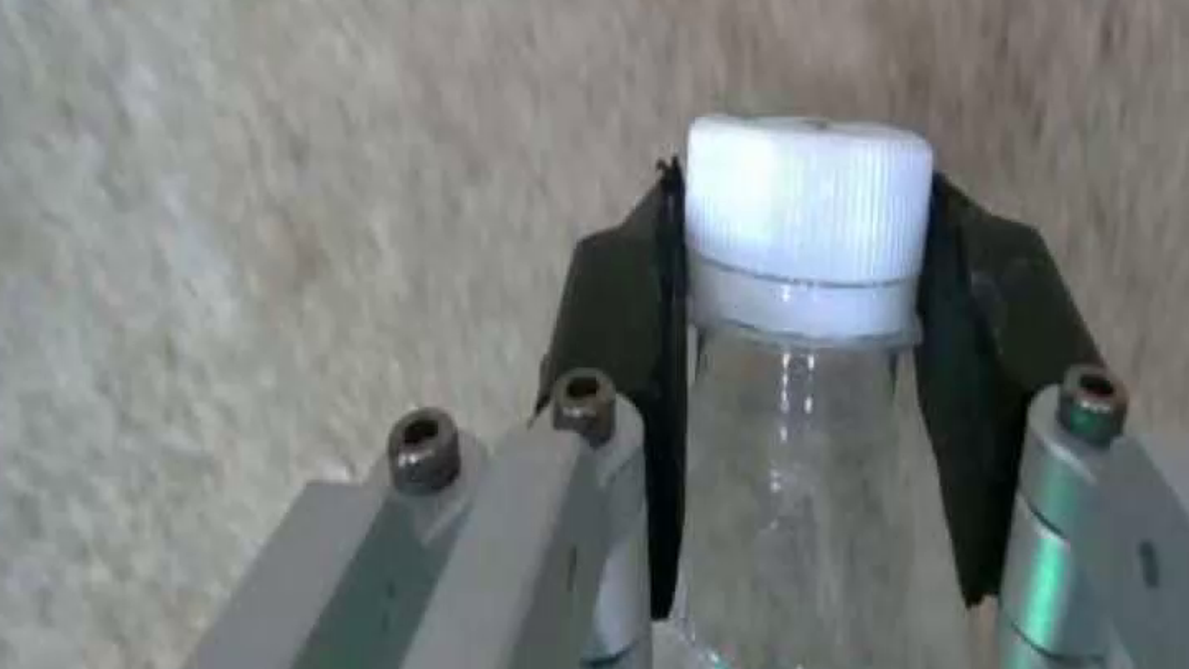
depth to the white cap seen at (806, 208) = 4.4 in.
